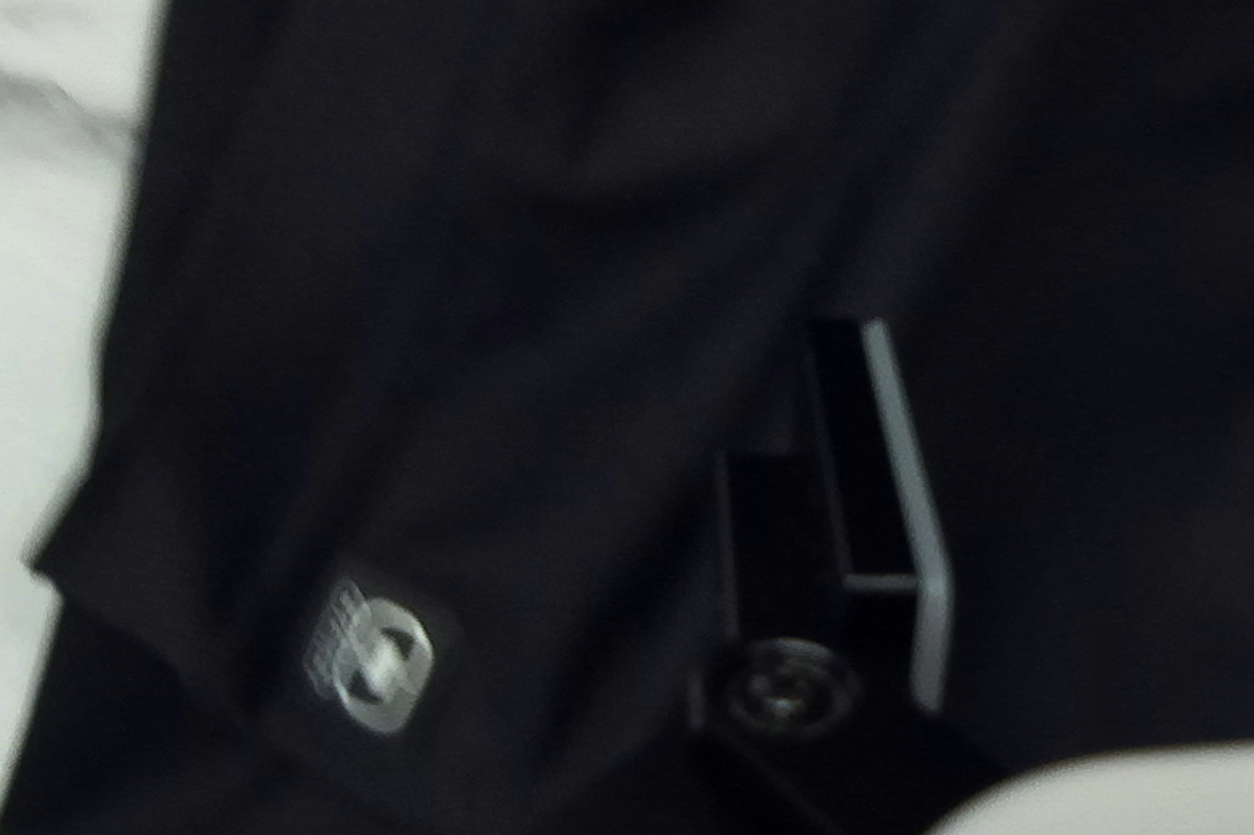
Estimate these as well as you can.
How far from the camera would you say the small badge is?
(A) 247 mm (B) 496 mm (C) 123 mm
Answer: (A) 247 mm
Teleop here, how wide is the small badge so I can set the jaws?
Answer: 18 mm
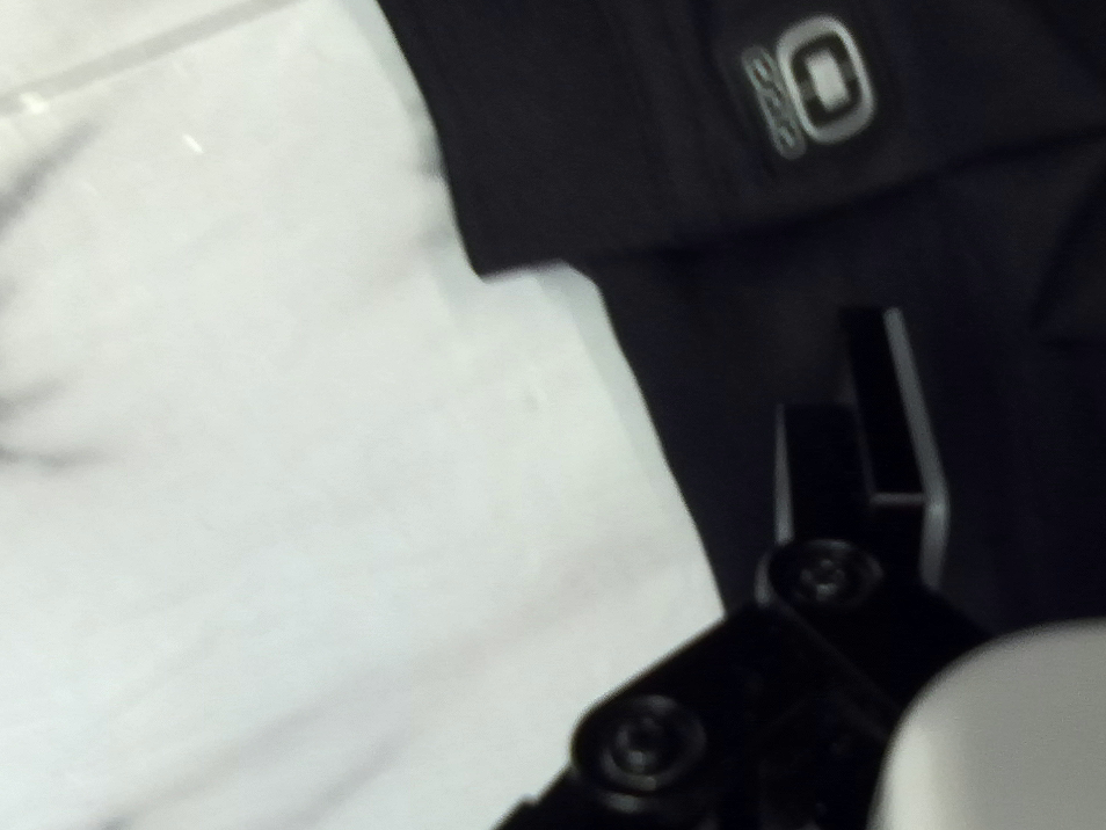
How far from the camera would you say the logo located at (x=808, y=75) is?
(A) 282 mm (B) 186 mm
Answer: (B) 186 mm
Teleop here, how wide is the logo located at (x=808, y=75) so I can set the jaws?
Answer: 18 mm
